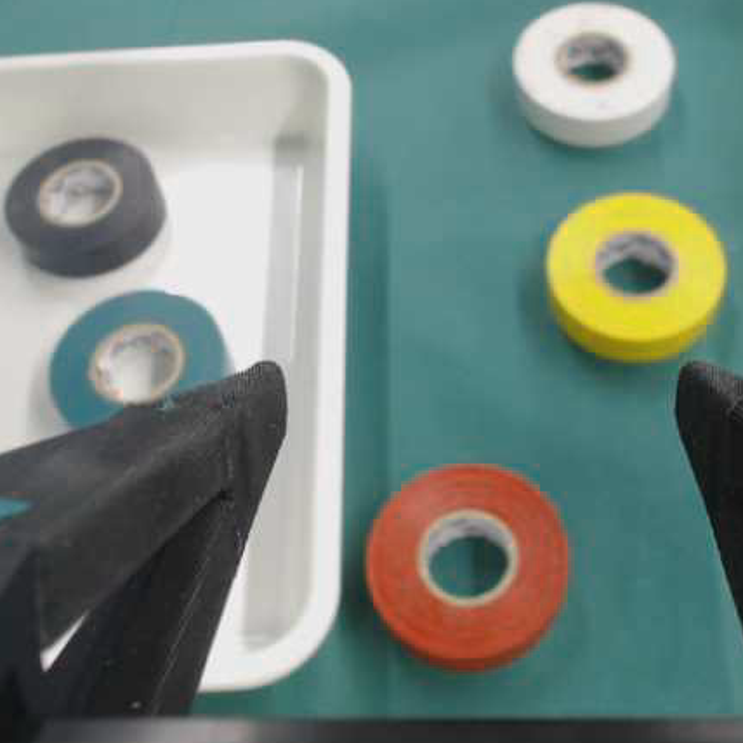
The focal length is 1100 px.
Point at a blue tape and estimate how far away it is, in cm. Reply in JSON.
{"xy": [80, 403], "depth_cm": 44.0}
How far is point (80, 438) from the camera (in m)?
0.12
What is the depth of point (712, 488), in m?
0.15
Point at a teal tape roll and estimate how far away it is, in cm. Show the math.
Position in the image: (143, 348)
Edges: (50, 380), (212, 321)
Span in the image = √((212 − 50)² + (380 − 321)²) = 172 px
Real span ≈ 6.8 cm
Depth = focal length × real span ÷ span in the image = 1100 × 6.8 ÷ 172 = 43.5 cm
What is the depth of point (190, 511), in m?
0.13
